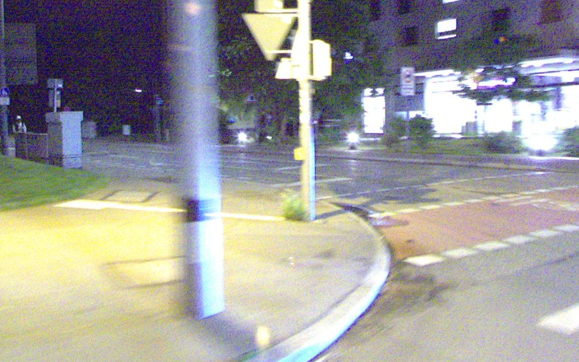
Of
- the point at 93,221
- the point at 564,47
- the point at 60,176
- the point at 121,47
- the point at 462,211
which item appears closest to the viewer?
the point at 93,221

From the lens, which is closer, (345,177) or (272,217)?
(272,217)

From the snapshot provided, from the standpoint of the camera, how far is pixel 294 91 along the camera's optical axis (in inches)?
1148

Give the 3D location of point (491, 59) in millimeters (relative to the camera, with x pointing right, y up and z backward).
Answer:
(9181, 5464, -26112)

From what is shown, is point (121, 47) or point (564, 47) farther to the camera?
point (121, 47)

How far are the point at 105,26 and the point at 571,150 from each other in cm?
4165

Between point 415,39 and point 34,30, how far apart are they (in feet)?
87.2

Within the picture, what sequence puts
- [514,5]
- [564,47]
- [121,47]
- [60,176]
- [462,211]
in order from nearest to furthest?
[462,211] < [60,176] < [564,47] < [514,5] < [121,47]

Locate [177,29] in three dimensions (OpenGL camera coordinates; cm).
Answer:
(-86, 112, -396)

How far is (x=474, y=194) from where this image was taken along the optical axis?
492 inches

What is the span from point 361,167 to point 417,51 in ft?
72.2

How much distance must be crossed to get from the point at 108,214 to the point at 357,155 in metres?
17.1

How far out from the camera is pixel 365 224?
878cm

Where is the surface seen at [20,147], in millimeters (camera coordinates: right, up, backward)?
(-10542, 1204, -19561)

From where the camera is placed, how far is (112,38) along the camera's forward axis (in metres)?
50.5

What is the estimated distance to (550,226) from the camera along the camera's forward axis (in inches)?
353

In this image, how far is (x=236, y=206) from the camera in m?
9.77

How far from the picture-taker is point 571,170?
18445mm

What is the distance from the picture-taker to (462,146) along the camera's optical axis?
26589 millimetres

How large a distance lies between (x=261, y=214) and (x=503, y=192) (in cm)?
655

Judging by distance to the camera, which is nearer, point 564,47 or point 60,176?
point 60,176

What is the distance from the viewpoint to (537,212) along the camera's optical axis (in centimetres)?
1036

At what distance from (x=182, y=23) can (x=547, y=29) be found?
1271 inches
